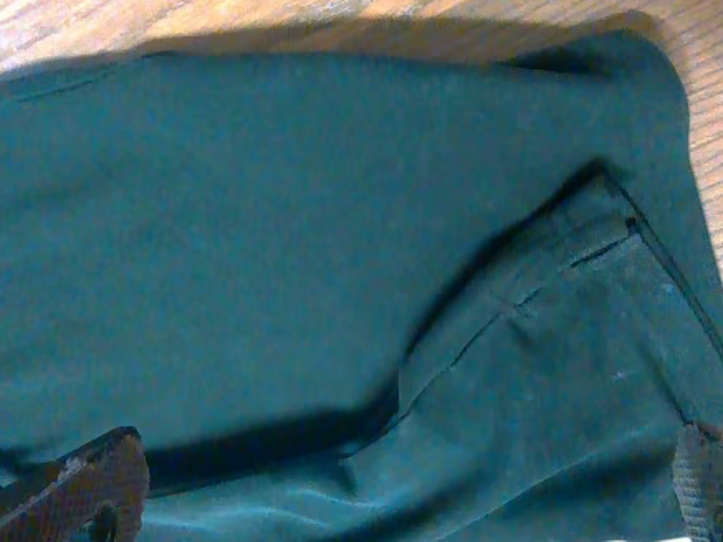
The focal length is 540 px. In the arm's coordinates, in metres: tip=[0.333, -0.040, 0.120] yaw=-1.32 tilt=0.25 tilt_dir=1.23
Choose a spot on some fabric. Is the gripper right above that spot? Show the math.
Fabric: pixel (338, 265)
Spot straight below the gripper: (474, 268)
Gap right in the picture: about -0.058 m
Gap up in the picture: about -0.004 m
Picture right, in the arm's axes = (cos(yaw), sin(yaw)) = (cos(-1.32), sin(-1.32)) = (0.248, -0.969)
Picture up, in the arm's axes = (-sin(yaw), cos(yaw)) = (0.969, 0.248)
Move = gap right * picture right + gap up * picture up = -0.058 * (0.248, -0.969) + (-0.004) * (0.969, 0.248) = (-0.018, 0.055) m
New position = tip + move = (0.333, -0.040) + (-0.018, 0.055) = (0.315, 0.015) m
Distance to move = sqrt((-0.018)^2 + 0.055^2) = 0.058 m
Lined up (within 0.02 m)? 0.058 >= 0.02, so no
